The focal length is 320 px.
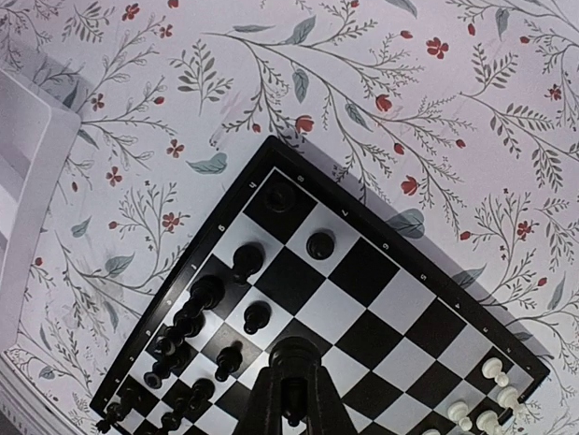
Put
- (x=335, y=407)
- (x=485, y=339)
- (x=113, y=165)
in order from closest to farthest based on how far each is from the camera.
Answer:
(x=335, y=407) → (x=485, y=339) → (x=113, y=165)

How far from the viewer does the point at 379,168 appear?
193 mm

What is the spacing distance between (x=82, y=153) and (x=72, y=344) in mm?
169

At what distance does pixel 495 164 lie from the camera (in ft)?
0.608

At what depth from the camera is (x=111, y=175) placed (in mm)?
210

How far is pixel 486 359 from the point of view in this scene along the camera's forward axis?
0.180 meters

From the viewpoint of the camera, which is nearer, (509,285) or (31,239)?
(509,285)

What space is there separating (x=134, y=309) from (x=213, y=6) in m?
0.233

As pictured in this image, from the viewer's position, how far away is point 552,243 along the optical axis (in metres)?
0.185

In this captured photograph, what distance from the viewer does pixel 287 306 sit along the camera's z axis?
188 mm

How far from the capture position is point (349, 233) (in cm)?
18.2

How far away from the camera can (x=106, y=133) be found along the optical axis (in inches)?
8.17

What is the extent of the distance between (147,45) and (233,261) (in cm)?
17.2

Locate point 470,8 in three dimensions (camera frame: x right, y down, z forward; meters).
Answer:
(0.135, -0.155, 0.176)

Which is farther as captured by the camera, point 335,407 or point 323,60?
point 323,60

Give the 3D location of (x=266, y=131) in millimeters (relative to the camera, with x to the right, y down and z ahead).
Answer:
(-15, -55, 197)

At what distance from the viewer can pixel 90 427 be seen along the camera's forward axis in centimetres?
23.6

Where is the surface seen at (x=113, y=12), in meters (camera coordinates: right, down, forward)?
(-0.147, -0.170, 0.200)

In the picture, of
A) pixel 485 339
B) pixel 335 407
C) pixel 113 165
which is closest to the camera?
pixel 335 407

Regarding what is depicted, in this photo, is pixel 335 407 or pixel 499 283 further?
pixel 499 283

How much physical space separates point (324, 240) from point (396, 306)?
0.061 meters

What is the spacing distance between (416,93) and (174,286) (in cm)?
20.2

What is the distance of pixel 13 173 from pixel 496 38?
0.422 metres
